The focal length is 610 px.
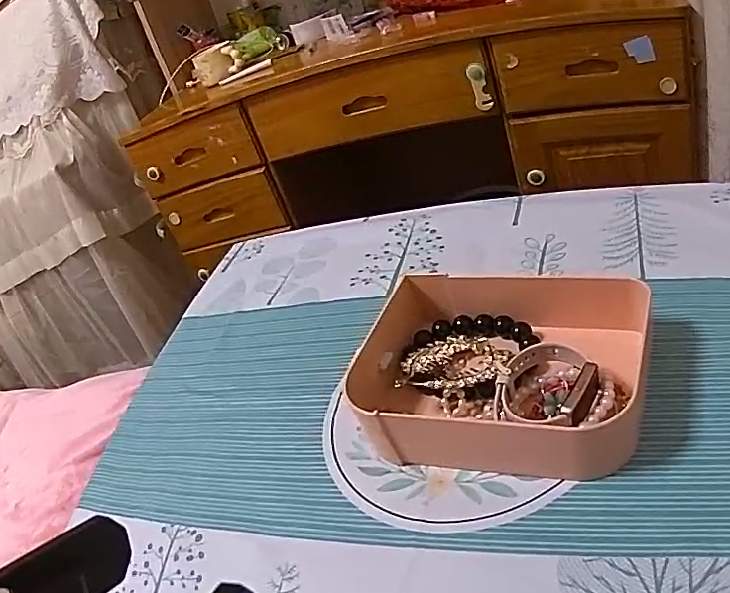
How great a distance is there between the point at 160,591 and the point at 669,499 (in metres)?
0.326

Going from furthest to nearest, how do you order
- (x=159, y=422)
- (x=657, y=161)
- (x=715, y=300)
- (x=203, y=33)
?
(x=203, y=33) > (x=657, y=161) > (x=159, y=422) > (x=715, y=300)

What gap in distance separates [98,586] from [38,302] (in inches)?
65.22

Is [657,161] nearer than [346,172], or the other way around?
[657,161]

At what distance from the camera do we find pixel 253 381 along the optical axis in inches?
19.37

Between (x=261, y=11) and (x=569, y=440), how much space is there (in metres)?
1.605

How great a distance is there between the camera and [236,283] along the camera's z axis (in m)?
0.639

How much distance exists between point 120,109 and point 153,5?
277mm

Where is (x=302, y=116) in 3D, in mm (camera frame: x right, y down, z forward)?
(-135, -356, 1165)

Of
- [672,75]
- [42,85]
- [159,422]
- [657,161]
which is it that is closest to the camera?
[159,422]

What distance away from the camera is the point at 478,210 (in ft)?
1.892

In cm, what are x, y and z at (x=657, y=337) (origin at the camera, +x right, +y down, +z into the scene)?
(19.3, 2.3, 37.0)

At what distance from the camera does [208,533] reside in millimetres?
380

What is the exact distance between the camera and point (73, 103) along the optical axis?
1.338 m

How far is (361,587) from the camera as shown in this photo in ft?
1.003

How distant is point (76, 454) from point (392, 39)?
85.8 centimetres

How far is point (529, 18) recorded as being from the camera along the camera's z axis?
3.072 ft

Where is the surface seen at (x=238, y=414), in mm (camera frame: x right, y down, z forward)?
(-101, 88, 465)

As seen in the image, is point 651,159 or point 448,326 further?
point 651,159

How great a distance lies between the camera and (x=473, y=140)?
1283 mm

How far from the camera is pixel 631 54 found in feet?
2.964

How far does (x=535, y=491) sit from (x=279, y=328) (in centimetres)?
29.2

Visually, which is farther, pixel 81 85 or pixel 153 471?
pixel 81 85
